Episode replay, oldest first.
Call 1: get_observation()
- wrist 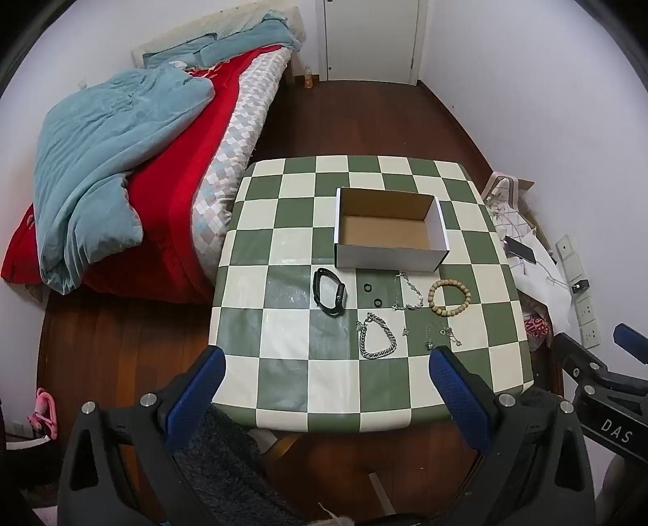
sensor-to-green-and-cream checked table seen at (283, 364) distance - 35 centimeters
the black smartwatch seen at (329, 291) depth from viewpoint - 40 centimeters
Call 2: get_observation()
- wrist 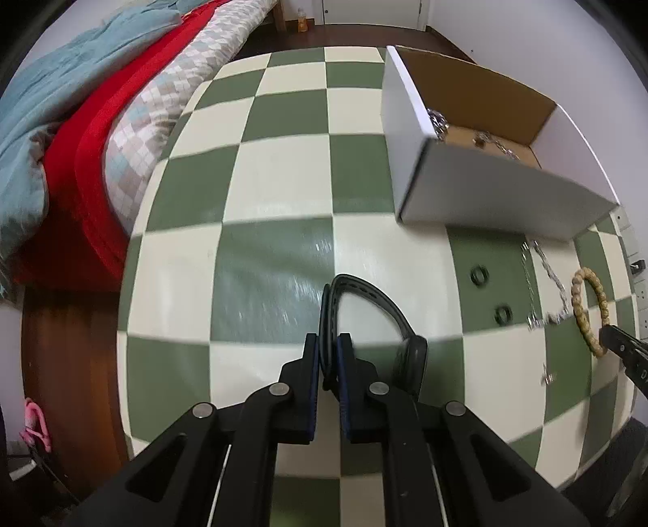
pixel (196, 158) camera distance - 18 centimeters
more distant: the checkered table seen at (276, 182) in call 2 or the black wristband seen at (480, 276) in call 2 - the checkered table
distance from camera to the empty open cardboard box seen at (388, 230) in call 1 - 45 centimeters
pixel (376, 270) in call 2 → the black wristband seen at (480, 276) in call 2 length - 7 centimeters
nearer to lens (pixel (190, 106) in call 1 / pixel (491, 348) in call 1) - pixel (491, 348) in call 1
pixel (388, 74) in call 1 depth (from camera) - 170 centimeters
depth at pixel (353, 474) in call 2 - 11 centimeters
